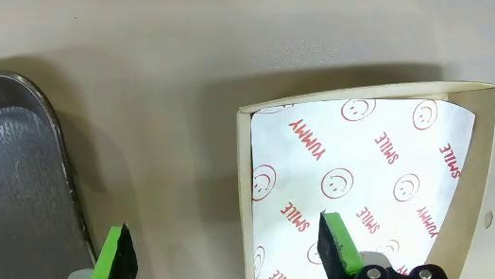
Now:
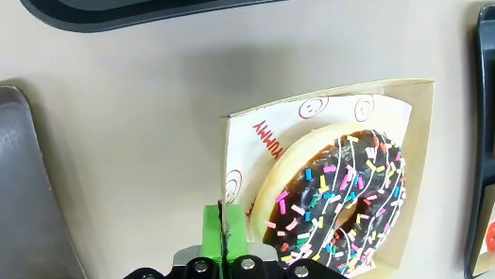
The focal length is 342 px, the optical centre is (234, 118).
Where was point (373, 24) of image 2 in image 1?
out of view
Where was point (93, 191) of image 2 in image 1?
[179, 277]
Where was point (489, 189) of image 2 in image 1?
out of view
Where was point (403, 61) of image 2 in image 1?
out of view
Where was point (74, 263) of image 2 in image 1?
out of view
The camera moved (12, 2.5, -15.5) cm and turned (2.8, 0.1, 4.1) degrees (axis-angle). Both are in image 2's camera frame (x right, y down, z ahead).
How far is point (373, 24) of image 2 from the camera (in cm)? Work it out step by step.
Same point in image 1: out of view, so can't triangulate
Depth by eye ≈ 32.1 cm
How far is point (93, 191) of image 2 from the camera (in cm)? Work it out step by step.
Same point in image 1: (179, 277)
Lens distortion: too large to triangulate
Depth by eye ≈ 32.7 cm
